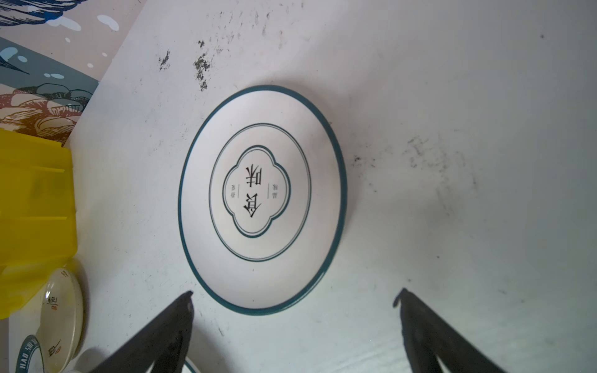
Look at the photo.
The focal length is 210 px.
Is it the spot at pixel (x=390, y=297) or the spot at pixel (x=116, y=197) that's closer to the camera?
[1] the spot at pixel (x=116, y=197) [2] the spot at pixel (x=390, y=297)
Answer:
2
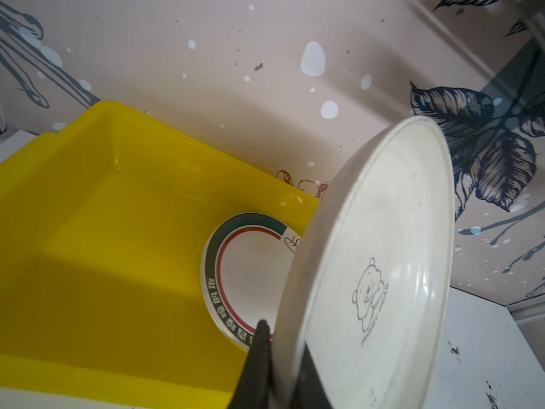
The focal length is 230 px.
Is it the spot at pixel (x=527, y=208) or the spot at pixel (x=249, y=369) that's closer to the camera?
[1] the spot at pixel (x=249, y=369) [2] the spot at pixel (x=527, y=208)
Answer:
1
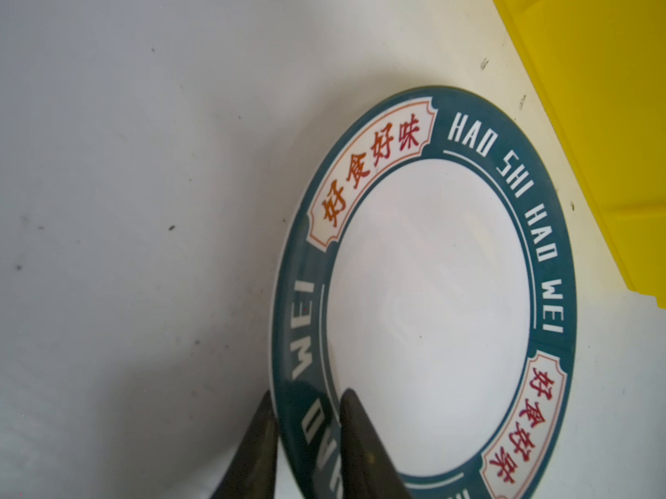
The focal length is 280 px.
Is it the spot at pixel (x=384, y=125) or the spot at pixel (x=38, y=361) that's closer to the camera?
[1] the spot at pixel (x=38, y=361) [2] the spot at pixel (x=384, y=125)
Answer:
1
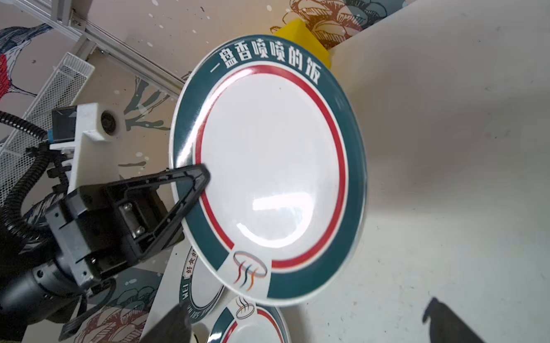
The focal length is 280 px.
Is it the spot at pixel (x=302, y=253) or the spot at pixel (x=112, y=2) that's closer to the camera?
[1] the spot at pixel (x=112, y=2) [2] the spot at pixel (x=302, y=253)
Answer:
2
